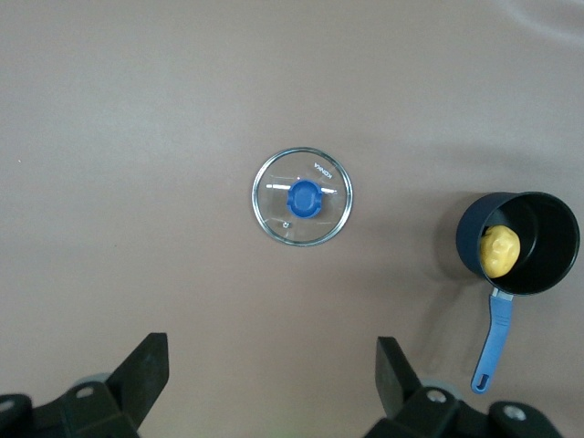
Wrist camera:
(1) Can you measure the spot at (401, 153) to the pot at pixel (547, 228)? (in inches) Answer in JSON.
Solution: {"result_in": 11}
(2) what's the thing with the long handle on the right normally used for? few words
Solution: cooking or heating food
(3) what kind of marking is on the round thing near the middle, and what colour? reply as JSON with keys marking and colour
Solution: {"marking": "lettering", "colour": "white"}
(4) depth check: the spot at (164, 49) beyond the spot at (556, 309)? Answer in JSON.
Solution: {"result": false}
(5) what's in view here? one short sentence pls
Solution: A clear glass lid with a blue knob, a dark blue pot with a yellow lump inside, and two black gripper fingers.
